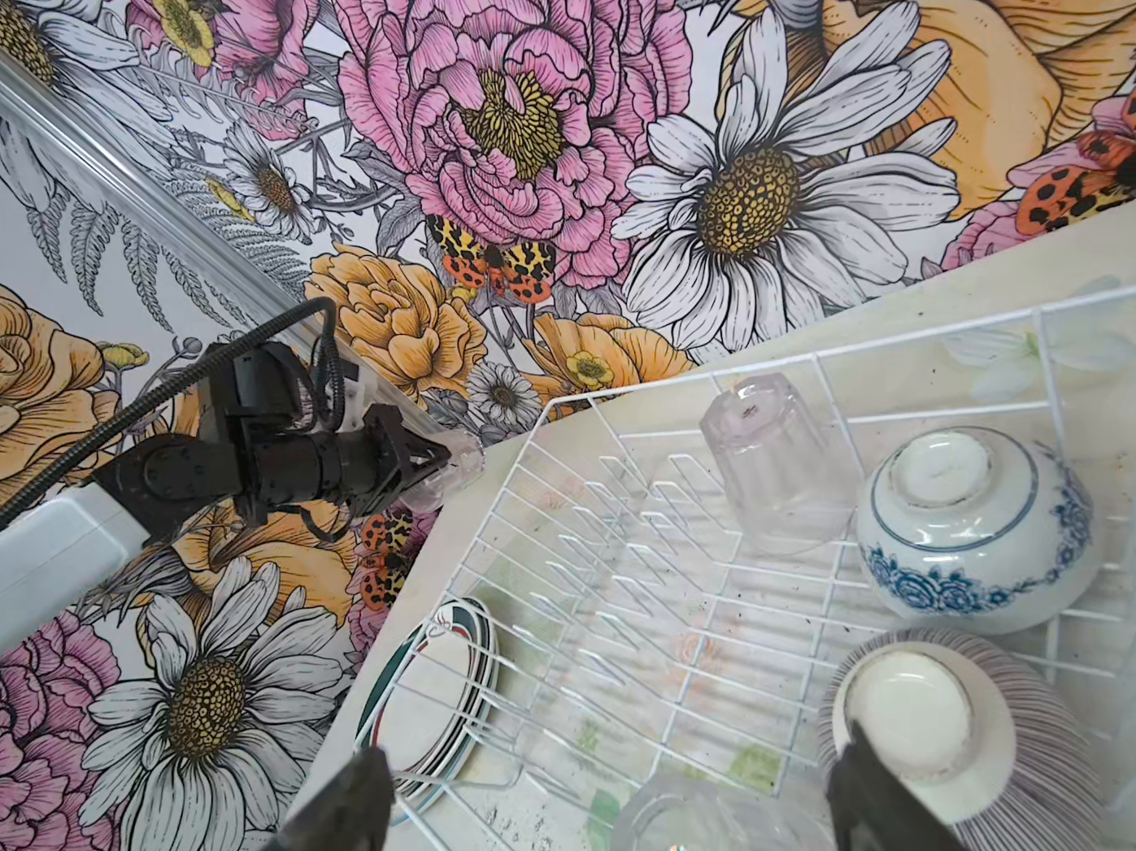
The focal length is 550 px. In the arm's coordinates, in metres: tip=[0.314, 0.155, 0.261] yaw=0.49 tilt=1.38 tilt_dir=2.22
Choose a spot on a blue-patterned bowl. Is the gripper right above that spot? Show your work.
Blue-patterned bowl: pixel (977, 529)
Where the gripper would land: below the image
Offset right in the image ~ 0.084 m
Offset up in the image ~ 0.138 m
Image right, in the arm's axes = (cos(yaw), sin(yaw)) = (cos(0.49), sin(0.49)) = (0.882, 0.471)
Image up, in the arm's axes = (-sin(yaw), cos(yaw)) = (-0.471, 0.882)
Move = offset right * image right + offset up * image up = 0.084 * (0.882, 0.471) + 0.138 * (-0.471, 0.882) = (0.009, 0.161) m
Target = tip + move = (0.314, 0.155) + (0.009, 0.161) = (0.323, 0.316) m
Distance to move = sqrt(0.009**2 + 0.161**2) = 0.161 m
Lined up (within 0.02 m)? 0.161 >= 0.02, so no
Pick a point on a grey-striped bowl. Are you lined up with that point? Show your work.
Grey-striped bowl: pixel (943, 732)
Where the gripper would land: below the image
Offset right in the image ~ 0.035 m
Offset up in the image ~ 0.059 m
Image right, in the arm's axes = (cos(yaw), sin(yaw)) = (cos(0.49), sin(0.49)) = (0.882, 0.471)
Image up, in the arm's axes = (-sin(yaw), cos(yaw)) = (-0.471, 0.882)
Move = offset right * image right + offset up * image up = 0.035 * (0.882, 0.471) + 0.059 * (-0.471, 0.882) = (0.003, 0.069) m
Target = tip + move = (0.314, 0.155) + (0.003, 0.069) = (0.317, 0.224) m
Distance to move = sqrt(0.003**2 + 0.069**2) = 0.069 m
Lined up (within 0.02 m)? 0.069 >= 0.02, so no
